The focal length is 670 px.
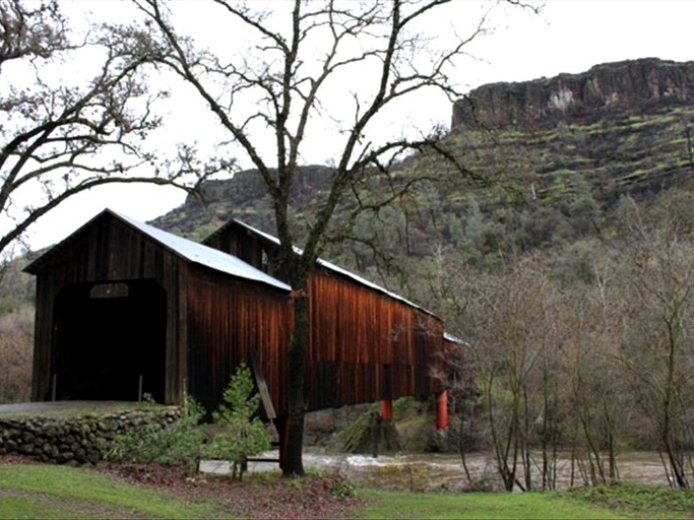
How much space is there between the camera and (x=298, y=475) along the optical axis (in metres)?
13.2

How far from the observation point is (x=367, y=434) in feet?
108

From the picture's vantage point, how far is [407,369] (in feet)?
92.2

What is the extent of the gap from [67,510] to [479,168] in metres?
9.35

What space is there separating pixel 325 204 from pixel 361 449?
2092 centimetres

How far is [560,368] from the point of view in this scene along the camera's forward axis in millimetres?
20568

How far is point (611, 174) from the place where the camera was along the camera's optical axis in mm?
75010

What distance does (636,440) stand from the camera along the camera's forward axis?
28881 millimetres

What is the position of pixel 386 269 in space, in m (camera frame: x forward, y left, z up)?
(14.40, -0.85, -0.21)

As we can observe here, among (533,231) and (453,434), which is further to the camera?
(533,231)

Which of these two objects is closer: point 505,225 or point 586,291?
point 586,291

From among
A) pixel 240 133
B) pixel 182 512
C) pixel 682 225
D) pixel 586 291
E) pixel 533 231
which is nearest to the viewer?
pixel 182 512

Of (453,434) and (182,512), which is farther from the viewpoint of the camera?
(453,434)

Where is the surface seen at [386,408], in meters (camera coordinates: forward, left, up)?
(32.06, -1.89, -7.10)

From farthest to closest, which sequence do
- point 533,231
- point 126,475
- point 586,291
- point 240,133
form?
point 533,231
point 586,291
point 240,133
point 126,475

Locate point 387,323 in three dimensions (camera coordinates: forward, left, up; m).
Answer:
(25.22, -1.53, -2.38)

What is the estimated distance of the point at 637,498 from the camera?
13.2 m

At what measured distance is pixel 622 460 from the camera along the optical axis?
87.8 feet

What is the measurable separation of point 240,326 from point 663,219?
11734 mm

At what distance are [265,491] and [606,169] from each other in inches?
2903

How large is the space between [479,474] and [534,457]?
192 inches

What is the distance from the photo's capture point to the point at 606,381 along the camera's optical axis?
19732 mm

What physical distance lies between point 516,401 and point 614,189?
5674 centimetres
